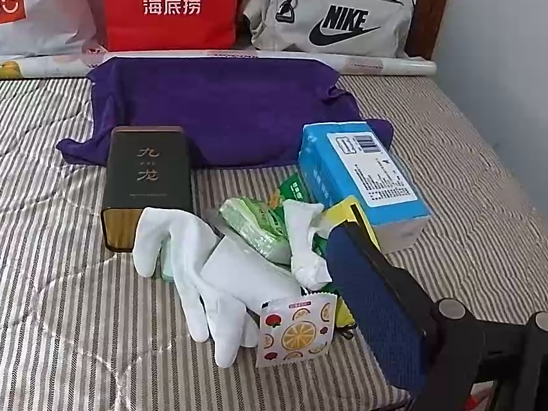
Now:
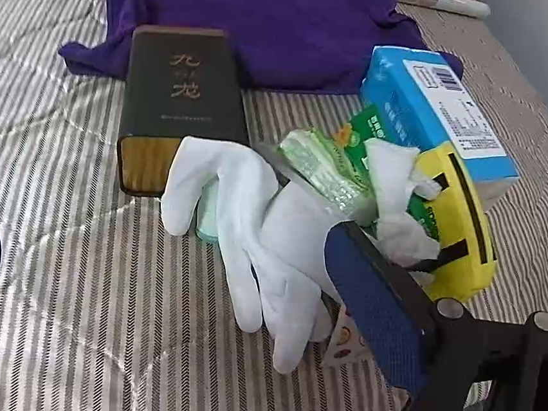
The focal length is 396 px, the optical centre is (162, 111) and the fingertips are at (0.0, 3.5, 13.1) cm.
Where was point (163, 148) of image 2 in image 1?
[134, 216]
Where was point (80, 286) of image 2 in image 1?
[78, 314]
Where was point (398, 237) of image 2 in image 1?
[304, 269]
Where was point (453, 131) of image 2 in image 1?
[364, 186]
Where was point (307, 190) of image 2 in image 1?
[237, 241]
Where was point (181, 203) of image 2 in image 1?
[145, 254]
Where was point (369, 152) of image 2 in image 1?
[285, 210]
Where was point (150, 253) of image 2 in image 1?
[128, 290]
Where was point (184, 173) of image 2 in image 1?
[146, 232]
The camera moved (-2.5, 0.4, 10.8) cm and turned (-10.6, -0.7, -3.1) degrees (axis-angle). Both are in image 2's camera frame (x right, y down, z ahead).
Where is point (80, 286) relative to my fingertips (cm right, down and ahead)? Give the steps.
In image 1: (78, 314)
Lens distortion: too large to triangulate
Estimated depth ≈ 22.2 cm
Right of the camera ≈ -5.1 cm
Down from the camera ≈ 10.7 cm
Offset = (right, down, depth) − fingertips = (-5.1, 10.7, 22.2) − (0.0, 3.5, 13.1) = (-5.1, 7.2, 9.1) cm
Would the fingertips close on that exact spot? no
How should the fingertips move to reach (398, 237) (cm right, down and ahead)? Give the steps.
In image 1: (304, 269)
Lens distortion: too large to triangulate
Estimated depth ≈ 19.2 cm
Right of the camera ≈ 13.7 cm
Down from the camera ≈ 7.3 cm
Offset = (right, down, depth) − fingertips = (13.7, 7.3, 19.2) − (0.0, 3.5, 13.1) = (13.7, 3.8, 6.1) cm
Would the fingertips close on that exact spot? no
